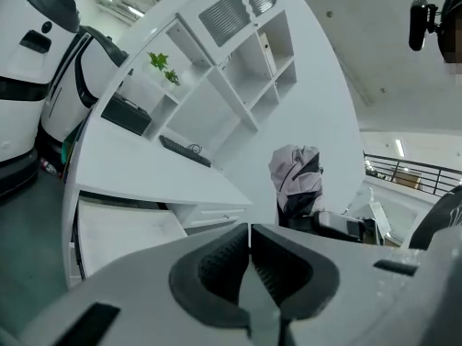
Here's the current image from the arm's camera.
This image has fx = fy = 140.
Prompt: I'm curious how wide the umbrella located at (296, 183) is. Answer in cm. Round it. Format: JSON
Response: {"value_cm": 7}

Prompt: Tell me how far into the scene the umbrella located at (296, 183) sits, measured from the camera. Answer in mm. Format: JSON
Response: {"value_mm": 185}

